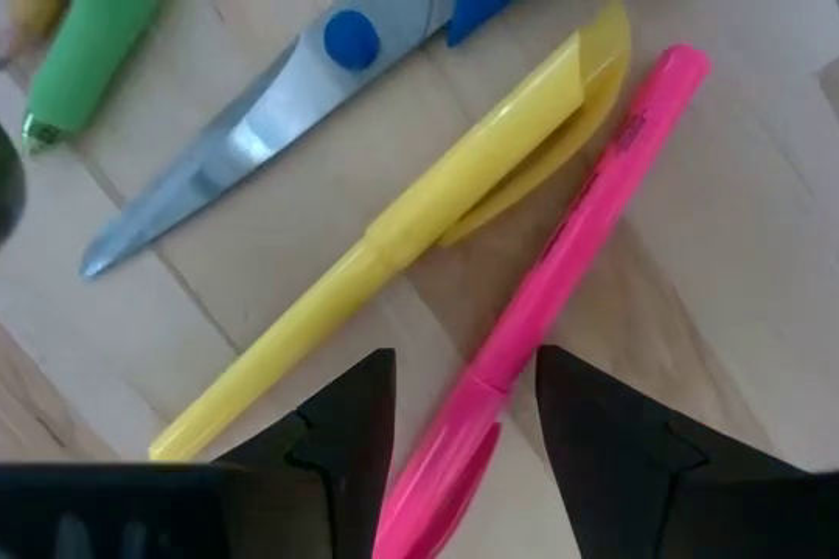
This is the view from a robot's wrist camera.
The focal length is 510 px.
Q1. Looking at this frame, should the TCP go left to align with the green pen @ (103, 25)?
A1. yes

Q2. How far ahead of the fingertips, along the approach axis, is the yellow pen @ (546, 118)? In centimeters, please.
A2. 0.5

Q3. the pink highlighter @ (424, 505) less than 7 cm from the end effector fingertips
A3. yes

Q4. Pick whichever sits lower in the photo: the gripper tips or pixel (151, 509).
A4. pixel (151, 509)

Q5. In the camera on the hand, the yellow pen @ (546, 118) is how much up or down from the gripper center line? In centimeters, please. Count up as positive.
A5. 5.2

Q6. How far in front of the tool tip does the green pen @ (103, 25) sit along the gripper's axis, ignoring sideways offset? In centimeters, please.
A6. 1.2

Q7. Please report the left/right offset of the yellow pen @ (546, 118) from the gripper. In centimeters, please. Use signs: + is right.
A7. 1.4

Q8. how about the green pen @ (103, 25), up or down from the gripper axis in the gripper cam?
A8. up

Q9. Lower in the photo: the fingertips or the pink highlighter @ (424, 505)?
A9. the pink highlighter @ (424, 505)

